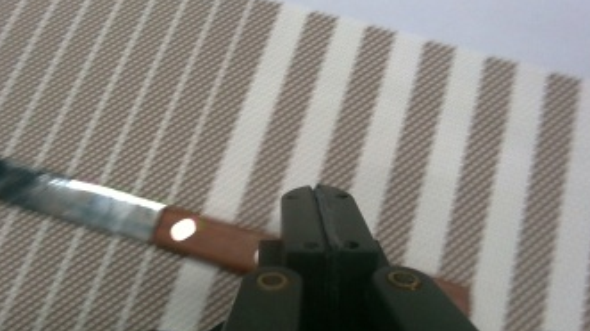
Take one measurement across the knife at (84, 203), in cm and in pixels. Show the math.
True size ≈ 1.4 cm
Edge pixels: (79, 223), (91, 184)
Size in the image = sqrt((91 - 79)^2 + (223 - 184)^2) = 41 px
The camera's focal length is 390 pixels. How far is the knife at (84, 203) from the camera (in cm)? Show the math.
Depth = focal length * true size / size in the image = 390 * 1.4 / 41 = 13.3 cm
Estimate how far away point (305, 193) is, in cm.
10.0
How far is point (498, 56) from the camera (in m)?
0.144
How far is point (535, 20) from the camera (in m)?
0.148
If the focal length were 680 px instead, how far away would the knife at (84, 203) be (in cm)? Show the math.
Depth = focal length * true size / size in the image = 680 * 1.4 / 41 = 23.2 cm
